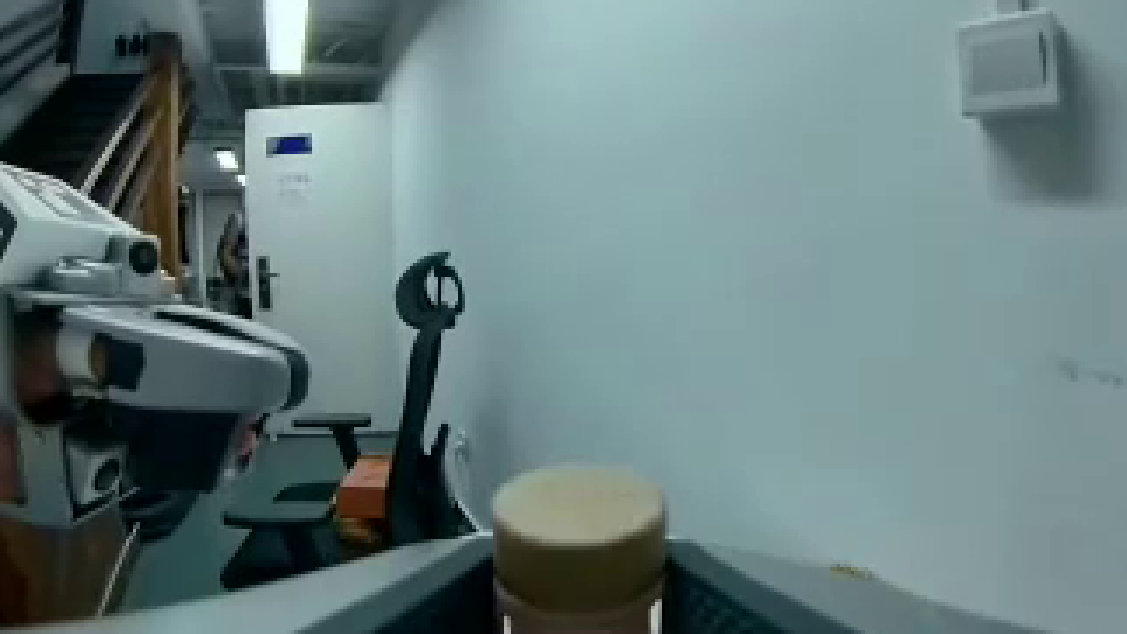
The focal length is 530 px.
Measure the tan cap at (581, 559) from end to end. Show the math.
Physical size ≈ 2.9 cm
Opposite edges: (581, 467), (581, 618)
Size in pixels = 618 − 467 = 151 px
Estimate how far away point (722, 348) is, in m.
0.78
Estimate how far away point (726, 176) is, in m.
0.75
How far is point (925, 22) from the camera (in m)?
0.47
